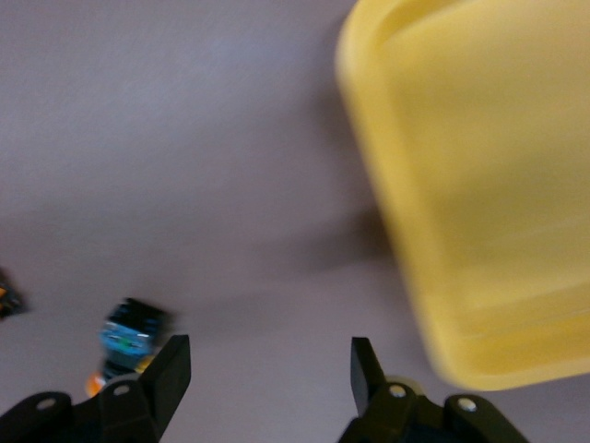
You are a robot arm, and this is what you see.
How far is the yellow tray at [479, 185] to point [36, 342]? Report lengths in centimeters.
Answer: About 37.1 centimeters, straight-line.
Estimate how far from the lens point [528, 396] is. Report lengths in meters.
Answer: The depth is 0.284 meters.
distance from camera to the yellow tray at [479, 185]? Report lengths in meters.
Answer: 0.223 meters from the camera.
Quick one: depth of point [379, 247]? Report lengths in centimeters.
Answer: I'd say 24.5 centimeters.
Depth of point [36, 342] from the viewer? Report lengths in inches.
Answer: It's about 12.0 inches away.
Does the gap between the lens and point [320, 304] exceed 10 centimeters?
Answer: Yep
